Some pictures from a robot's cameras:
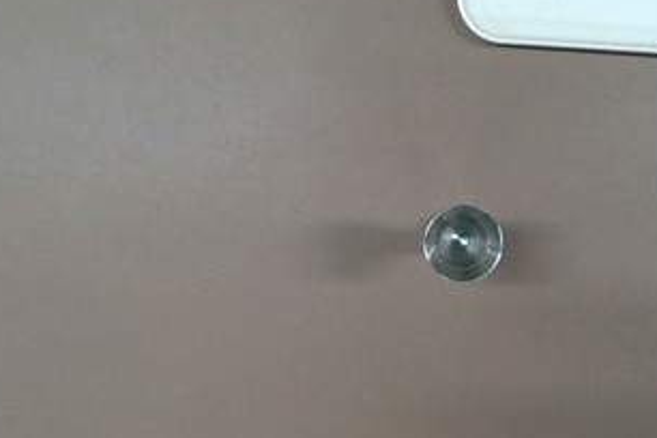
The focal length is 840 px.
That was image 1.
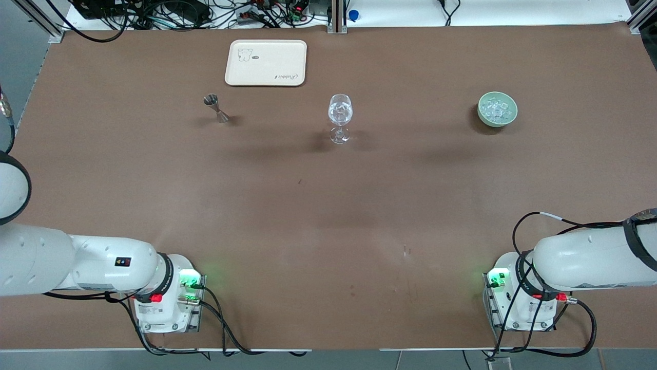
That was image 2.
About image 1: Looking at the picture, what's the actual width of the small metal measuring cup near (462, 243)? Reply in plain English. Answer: The width across the small metal measuring cup near (462, 243) works out to 5.9 centimeters.
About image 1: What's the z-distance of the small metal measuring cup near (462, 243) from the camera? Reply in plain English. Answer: The small metal measuring cup near (462, 243) sits 61.6 centimeters from the camera.
